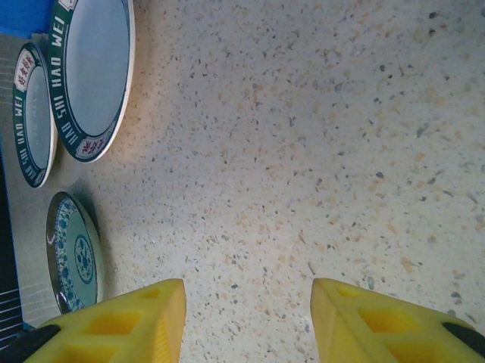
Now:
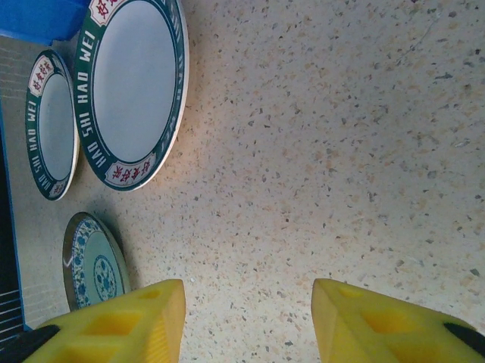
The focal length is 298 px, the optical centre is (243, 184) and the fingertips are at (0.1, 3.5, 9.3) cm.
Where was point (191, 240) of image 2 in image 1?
[151, 202]
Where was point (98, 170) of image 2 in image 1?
[70, 147]
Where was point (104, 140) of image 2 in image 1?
[76, 119]
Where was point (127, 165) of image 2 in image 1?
[95, 139]
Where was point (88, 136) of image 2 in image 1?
[62, 117]
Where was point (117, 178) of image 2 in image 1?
[85, 151]
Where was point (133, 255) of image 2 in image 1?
[106, 229]
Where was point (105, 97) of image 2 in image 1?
[76, 76]
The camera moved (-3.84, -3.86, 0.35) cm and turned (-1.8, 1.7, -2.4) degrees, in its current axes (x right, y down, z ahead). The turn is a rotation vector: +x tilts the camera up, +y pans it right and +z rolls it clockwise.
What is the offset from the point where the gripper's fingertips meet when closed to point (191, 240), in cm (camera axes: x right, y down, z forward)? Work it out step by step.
Match in image 1: (151, 202)
Lens distortion: small
Corrected for the turn = (151, 202) rotated by (1.8, -1.7, 2.4) degrees = (141, 189)
Disparity in y = 189 - 240 = -51 px
Pixels from centre = 189 - 184 = 5 px
Depth = (focal length * move down - pixels from centre * move ahead) / disparity = (298 * (-3.86) - 5 * 0.35) / (-51) = (-1150.28 - 1.75) / (-51) = -1152.03 / (-51) = 22.6 cm
Right of the camera = (x - centre x) * depth / focal length = (191 - 243) * 22.6 / 298 = -3.9 cm
Down from the camera = (y - centre y) * depth / focal length = (240 - 184) * 22.6 / 298 = 4.2 cm
Offset = (right, down, depth) - fingertips = (-3.9, 4.2, 22.6) - (0.1, 3.5, 9.3) = (-4.0, 0.7, 13.3) cm
Would the fingertips close on that exact spot? no
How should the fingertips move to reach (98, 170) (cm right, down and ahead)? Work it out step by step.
Match in image 1: (70, 147)
Lens distortion: small
Corrected for the turn = (70, 147) rotated by (1.8, -1.7, 2.4) degrees = (59, 129)
Disparity in y = 129 - 170 = -41 px
Pixels from centre = 129 - 184 = -55 px
Depth = (focal length * move down - pixels from centre * move ahead) / disparity = (298 * (-3.86) - (-55) * 0.35) / (-41) = (-1150.28 - (-19.25)) / (-41) = -1131.03 / (-41) = 27.6 cm
Right of the camera ≈ -13.6 cm
Down from the camera ≈ -1.3 cm
Offset = (right, down, depth) - fingertips = (-13.6, -1.3, 27.6) - (0.1, 3.5, 9.3) = (-13.7, -4.8, 18.3) cm
Would the fingertips close on that exact spot? no
